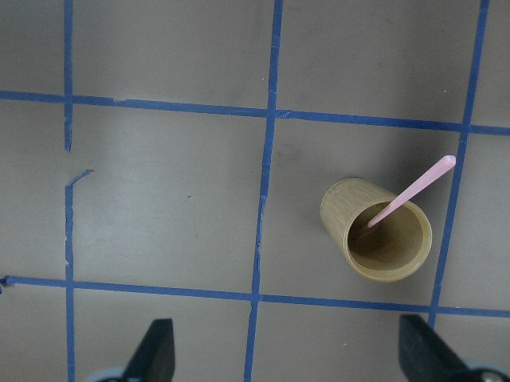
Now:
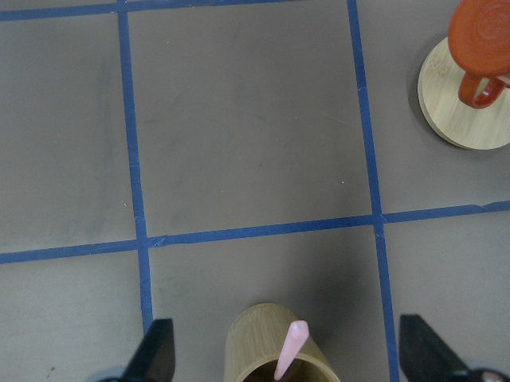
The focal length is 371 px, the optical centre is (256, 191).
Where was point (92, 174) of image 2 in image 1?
[240, 48]
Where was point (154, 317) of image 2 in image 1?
[270, 172]
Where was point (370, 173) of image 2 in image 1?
[469, 88]
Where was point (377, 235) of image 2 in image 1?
[461, 141]
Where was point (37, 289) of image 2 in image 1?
[185, 134]
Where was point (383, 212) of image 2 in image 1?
[471, 123]
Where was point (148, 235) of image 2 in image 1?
[277, 108]
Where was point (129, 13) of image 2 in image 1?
out of view
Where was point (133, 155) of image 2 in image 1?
[276, 37]
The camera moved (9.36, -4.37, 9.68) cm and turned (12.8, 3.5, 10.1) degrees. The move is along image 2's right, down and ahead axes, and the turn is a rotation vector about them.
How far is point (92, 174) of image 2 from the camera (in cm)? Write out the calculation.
In image 1: (240, 48)
Lens distortion: small
Without the rotation = (240, 48) rotated by (-12.8, -3.5, -10.1) degrees = (202, 143)
Disparity in x = 202 - 92 = 110 px
Pixels from centre = 202 - 256 = -54 px
Depth = (focal length * move right - pixels from centre * move ahead) / disparity = (371 * 9.36 - (-54) * 9.68) / 110 = (3472.56 - (-522.72)) / 110 = 3995.28 / 110 = 36.3 cm
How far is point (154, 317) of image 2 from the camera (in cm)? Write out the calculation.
In image 1: (270, 172)
Lens distortion: small
Without the rotation = (270, 172) rotated by (-12.8, -3.5, -10.1) degrees = (251, 255)
Disparity in x = 251 - 154 = 97 px
Pixels from centre = 251 - 256 = -5 px
Depth = (focal length * move right - pixels from centre * move ahead) / disparity = (371 * 9.36 - (-5) * 9.68) / 97 = (3472.56 - (-48.4)) / 97 = 3520.96 / 97 = 36.3 cm
